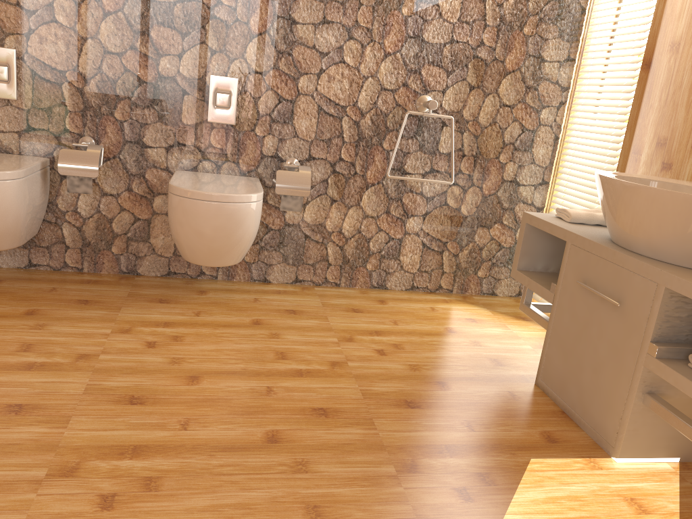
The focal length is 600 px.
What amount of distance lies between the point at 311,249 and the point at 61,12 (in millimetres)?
1436

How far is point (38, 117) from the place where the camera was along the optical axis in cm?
249

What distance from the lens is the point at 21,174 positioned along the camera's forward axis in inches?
86.6

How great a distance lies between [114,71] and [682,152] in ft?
7.41

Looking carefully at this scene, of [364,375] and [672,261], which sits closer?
[672,261]

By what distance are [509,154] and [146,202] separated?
1.73 m

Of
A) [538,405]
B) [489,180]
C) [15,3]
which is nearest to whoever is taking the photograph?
[538,405]

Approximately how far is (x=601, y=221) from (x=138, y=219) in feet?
6.32

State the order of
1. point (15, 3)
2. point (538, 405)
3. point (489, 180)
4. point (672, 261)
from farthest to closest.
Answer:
point (489, 180) → point (15, 3) → point (538, 405) → point (672, 261)

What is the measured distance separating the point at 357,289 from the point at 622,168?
1.31 metres

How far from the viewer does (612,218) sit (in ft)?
6.00

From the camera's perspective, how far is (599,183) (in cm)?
186

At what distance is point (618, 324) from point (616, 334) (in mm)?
31

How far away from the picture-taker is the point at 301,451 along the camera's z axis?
5.17 feet

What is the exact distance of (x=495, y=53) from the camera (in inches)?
110

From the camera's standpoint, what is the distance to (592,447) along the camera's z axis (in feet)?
5.84

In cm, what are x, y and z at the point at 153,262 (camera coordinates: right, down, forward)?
(-89, 1, 275)

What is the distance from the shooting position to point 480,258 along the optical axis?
306cm

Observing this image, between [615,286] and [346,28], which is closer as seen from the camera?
[615,286]

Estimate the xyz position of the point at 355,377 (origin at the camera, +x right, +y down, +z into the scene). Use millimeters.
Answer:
(33, 401, 2039)

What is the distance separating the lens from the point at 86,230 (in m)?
2.65

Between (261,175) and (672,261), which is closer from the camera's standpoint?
(672,261)

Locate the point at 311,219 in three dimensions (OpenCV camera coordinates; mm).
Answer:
(-162, -187, 2837)
